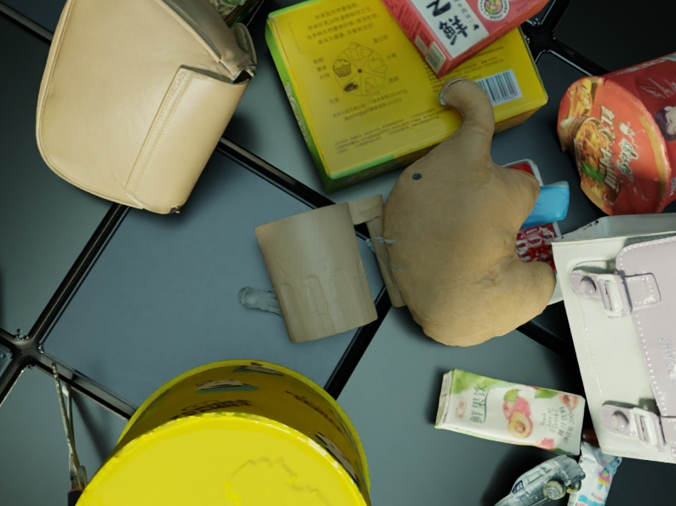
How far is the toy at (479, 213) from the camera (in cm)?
65.5
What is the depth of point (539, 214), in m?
0.70
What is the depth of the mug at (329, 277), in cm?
67.8
